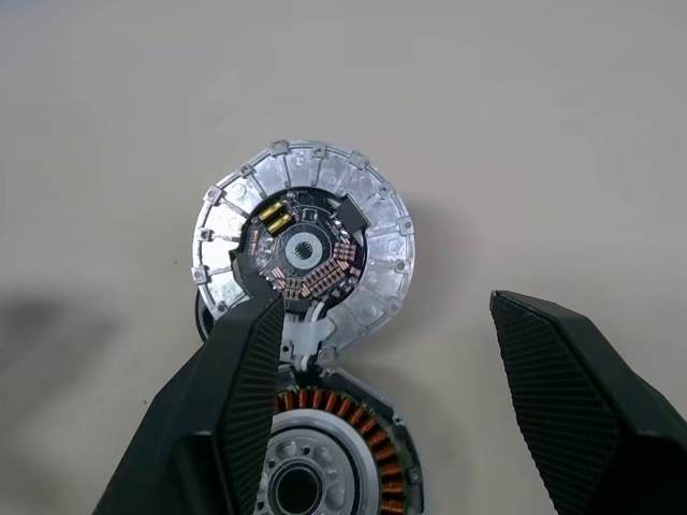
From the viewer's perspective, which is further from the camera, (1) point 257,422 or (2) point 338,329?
(2) point 338,329

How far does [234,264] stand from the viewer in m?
0.169

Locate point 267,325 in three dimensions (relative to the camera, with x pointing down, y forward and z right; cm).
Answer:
(1.4, 8.6, -1.4)

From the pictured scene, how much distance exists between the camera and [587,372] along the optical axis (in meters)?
0.066

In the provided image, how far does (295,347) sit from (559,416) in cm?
10.7

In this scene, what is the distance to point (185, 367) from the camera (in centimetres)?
7.1

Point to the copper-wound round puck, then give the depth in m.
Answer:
(310, 461), 0.152 m

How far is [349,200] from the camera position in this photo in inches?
6.53

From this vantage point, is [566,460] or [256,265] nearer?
[566,460]

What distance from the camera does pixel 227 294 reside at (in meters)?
0.168

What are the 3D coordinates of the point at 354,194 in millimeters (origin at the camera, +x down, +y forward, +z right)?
(-25, 165, 6)

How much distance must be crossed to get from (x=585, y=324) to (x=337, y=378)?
0.105 metres

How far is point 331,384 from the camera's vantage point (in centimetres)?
16.7

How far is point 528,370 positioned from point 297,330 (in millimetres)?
97

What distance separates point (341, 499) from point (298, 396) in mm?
40

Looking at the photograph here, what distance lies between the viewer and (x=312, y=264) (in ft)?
0.558

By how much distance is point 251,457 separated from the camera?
7.1 centimetres
